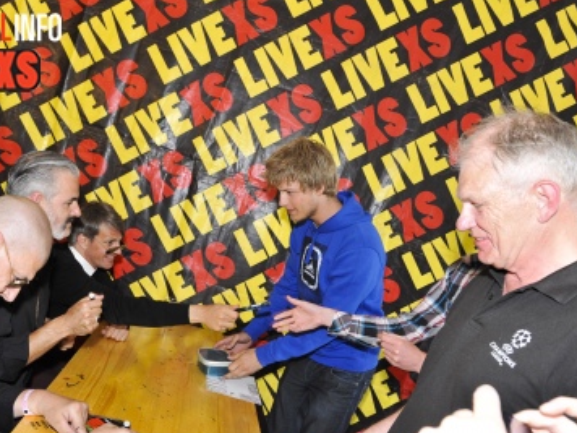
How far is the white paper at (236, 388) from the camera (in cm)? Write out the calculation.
Edges: (206, 388), (258, 389)
Physical size ≈ 19.8 cm
Size in the image = √((258 − 206)² + (389 − 388)²) = 52 px
Focal length ≈ 630 px
Distance = focal length × physical size / size in the image = 630 × 19.8 / 52 = 239.9 cm
